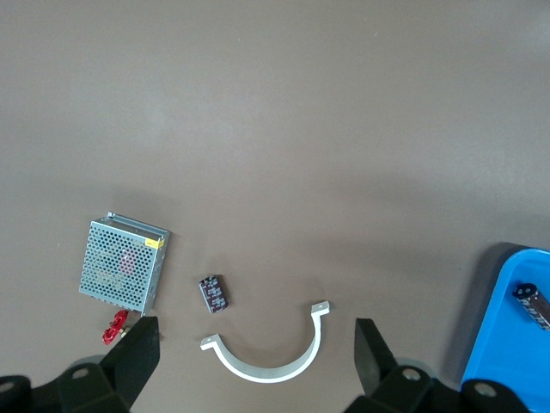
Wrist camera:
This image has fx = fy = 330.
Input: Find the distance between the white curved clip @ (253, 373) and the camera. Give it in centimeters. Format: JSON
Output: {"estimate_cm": 49.9}
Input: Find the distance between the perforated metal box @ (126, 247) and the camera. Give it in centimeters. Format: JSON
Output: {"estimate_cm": 45.7}
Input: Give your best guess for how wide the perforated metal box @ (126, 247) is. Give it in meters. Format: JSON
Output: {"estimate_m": 0.105}
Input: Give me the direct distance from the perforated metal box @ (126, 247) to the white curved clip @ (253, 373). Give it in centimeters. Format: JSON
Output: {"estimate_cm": 26.3}
